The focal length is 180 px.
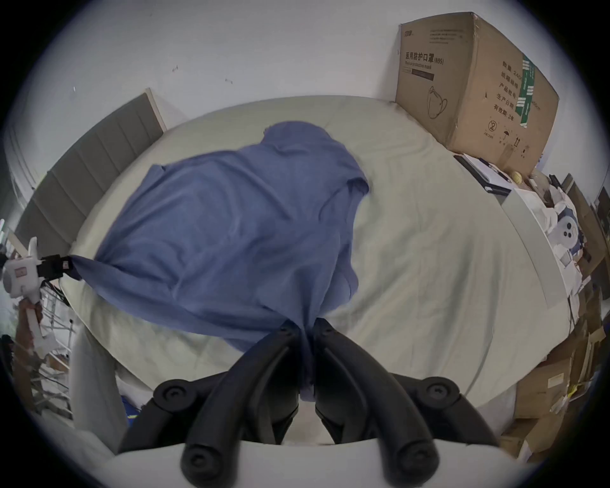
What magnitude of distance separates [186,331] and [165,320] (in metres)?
0.037

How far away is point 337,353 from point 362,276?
14.6 centimetres

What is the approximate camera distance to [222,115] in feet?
2.257

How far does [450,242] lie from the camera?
216 millimetres

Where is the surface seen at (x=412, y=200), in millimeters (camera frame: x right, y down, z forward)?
(182, -75, 267)

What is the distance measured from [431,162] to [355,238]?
0.317 metres

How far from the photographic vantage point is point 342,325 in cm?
17.5

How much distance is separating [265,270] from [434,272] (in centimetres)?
21.3

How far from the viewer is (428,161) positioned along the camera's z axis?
1.103 feet

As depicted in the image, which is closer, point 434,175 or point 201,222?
point 201,222

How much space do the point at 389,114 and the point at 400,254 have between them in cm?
65.3

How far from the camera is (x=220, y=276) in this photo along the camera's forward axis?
20.4 cm

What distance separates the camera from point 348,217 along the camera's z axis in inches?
9.68

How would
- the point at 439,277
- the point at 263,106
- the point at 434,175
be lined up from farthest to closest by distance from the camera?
the point at 263,106 → the point at 434,175 → the point at 439,277

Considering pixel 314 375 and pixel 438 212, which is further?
pixel 438 212

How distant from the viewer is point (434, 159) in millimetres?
345

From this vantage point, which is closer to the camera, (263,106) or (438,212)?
(438,212)

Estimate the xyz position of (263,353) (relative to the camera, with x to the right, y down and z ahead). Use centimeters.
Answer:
(-1.8, 4.9, 7.0)

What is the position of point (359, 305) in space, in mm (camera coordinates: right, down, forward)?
(59, 67, 186)

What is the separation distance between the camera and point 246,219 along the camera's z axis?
24.9 cm

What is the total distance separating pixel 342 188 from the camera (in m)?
0.276

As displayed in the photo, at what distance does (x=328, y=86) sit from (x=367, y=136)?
0.649m

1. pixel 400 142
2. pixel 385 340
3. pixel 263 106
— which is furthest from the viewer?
pixel 263 106
